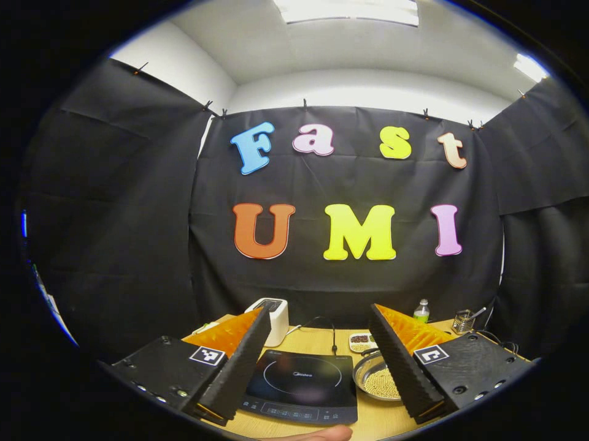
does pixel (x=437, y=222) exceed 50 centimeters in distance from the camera Yep
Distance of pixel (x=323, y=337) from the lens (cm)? 62.3 centimeters
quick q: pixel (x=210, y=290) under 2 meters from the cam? Yep
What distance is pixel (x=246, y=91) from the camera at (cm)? 155.3 centimeters
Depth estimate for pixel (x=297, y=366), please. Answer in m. 0.387 meters
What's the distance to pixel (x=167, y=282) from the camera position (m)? 0.739 meters
